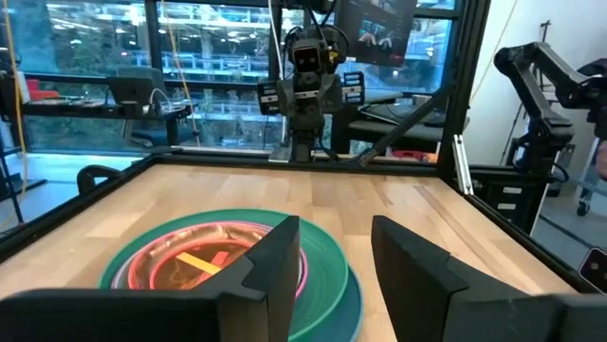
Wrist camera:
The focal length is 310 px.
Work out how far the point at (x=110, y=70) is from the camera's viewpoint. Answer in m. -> approximately 3.104 metres
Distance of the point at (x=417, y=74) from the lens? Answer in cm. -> approximately 316.3 centimetres
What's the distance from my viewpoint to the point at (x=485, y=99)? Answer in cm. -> approximately 314.8 centimetres
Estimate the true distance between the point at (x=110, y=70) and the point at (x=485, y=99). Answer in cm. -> approximately 385.7 centimetres
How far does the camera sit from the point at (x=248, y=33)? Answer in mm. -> approximately 3069 millimetres
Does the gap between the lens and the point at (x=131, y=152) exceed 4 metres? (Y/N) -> N
